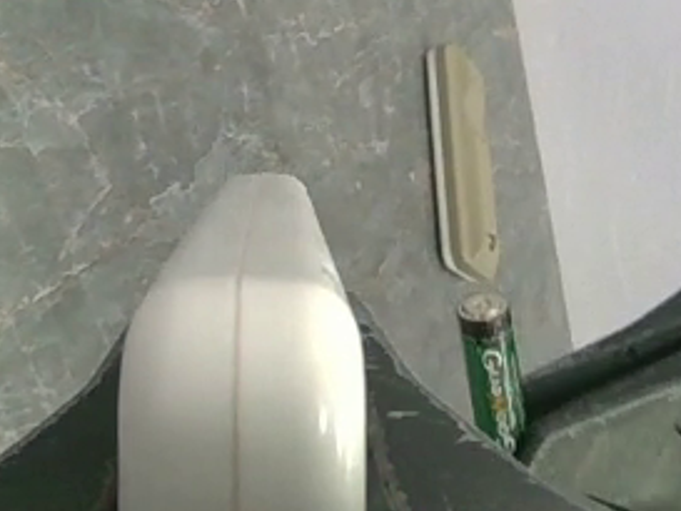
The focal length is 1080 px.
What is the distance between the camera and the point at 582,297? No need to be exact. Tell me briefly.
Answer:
The point at 582,297 appears at a camera distance of 33 inches.
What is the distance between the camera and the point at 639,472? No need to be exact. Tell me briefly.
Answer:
The point at 639,472 appears at a camera distance of 9 inches.
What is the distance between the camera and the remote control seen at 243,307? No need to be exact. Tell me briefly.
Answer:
The remote control seen at 243,307 appears at a camera distance of 3 inches.
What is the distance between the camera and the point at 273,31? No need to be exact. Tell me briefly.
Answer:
The point at 273,31 appears at a camera distance of 18 inches.
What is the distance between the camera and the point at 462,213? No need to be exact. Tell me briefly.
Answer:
The point at 462,213 appears at a camera distance of 23 inches.
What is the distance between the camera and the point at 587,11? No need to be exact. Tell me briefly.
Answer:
The point at 587,11 appears at a camera distance of 33 inches.
